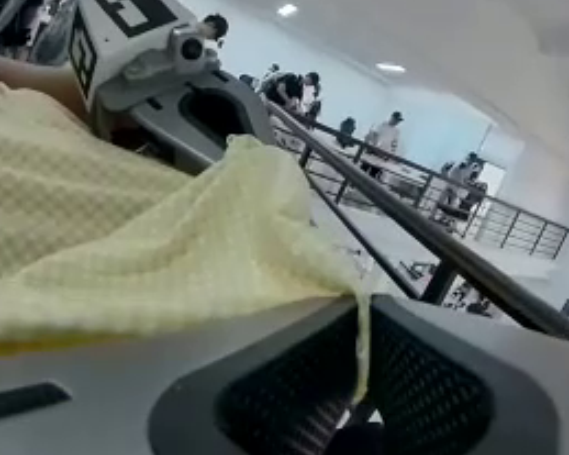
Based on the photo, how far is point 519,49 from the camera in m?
3.60

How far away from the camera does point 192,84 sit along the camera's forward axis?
0.937 ft

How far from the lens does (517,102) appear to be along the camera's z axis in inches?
162.20

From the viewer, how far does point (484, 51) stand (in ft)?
11.90

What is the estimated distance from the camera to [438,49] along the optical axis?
3610 mm

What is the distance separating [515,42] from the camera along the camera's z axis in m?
3.54

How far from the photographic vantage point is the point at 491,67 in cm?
377.7

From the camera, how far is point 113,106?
0.25 metres

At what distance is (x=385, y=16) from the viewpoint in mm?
3330
